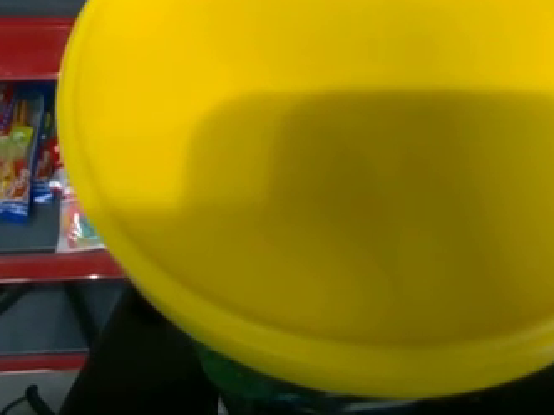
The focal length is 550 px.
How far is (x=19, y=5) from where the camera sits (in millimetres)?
330

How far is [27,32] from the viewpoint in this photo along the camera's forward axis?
1.090 feet

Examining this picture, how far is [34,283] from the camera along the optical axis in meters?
1.072

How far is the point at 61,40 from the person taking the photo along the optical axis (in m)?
0.339

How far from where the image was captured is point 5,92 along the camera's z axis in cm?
74.9

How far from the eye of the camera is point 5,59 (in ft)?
1.120
